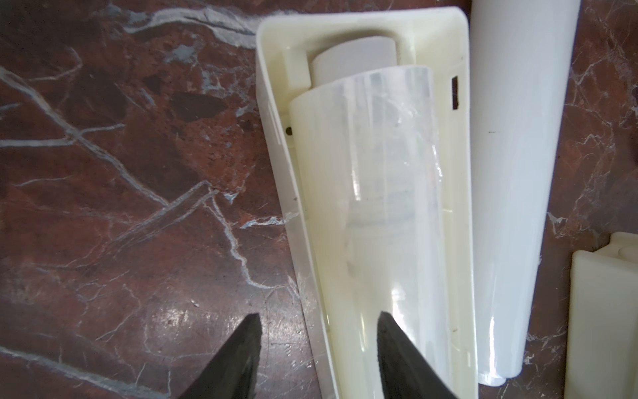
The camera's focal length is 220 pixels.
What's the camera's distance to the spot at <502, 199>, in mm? 148 mm
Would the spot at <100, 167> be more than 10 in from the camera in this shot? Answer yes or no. no
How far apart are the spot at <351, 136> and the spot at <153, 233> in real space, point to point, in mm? 124 mm
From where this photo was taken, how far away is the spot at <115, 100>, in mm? 116 mm
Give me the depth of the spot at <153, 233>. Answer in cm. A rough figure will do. 13 cm
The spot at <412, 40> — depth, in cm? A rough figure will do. 10 cm
